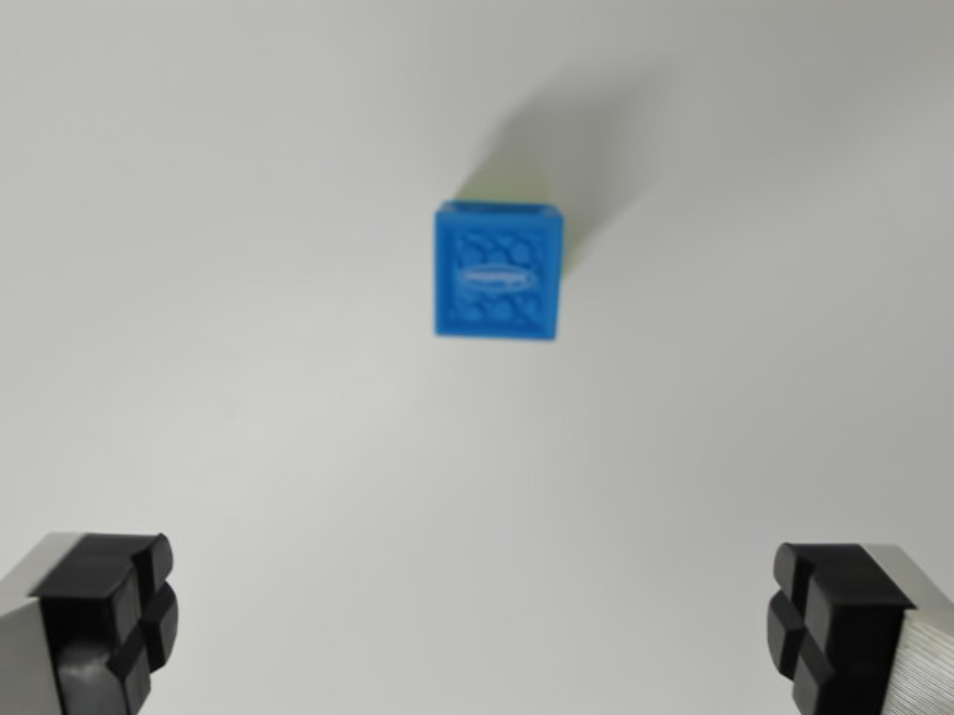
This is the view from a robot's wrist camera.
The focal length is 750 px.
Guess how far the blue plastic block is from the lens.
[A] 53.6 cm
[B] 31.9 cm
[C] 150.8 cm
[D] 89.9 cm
B

